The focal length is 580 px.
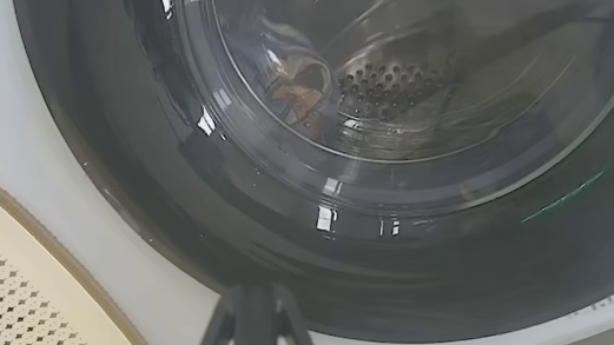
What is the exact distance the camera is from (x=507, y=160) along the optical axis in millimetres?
395

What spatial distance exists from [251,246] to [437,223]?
0.13 meters

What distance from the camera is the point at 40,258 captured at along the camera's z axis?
0.45 meters

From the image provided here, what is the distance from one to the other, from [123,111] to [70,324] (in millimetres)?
211

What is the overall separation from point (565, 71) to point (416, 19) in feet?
0.32

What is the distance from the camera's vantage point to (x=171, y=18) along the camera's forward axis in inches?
14.55

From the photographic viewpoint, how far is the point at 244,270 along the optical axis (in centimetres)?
41.0

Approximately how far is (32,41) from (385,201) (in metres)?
0.27

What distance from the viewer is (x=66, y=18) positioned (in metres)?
0.35

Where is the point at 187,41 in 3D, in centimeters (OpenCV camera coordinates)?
(-8.0, -8.6, 38.0)

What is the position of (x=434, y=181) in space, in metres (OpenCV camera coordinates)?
(0.090, 0.008, 0.412)

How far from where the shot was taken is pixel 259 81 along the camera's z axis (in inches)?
15.83

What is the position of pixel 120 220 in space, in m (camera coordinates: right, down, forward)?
(-0.152, 0.040, 0.452)

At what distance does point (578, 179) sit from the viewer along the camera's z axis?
377 mm

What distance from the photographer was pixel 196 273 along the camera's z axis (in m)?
0.42

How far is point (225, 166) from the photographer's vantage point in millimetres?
397

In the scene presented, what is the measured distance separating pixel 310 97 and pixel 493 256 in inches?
6.66

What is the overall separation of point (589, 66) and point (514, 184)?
0.09 m
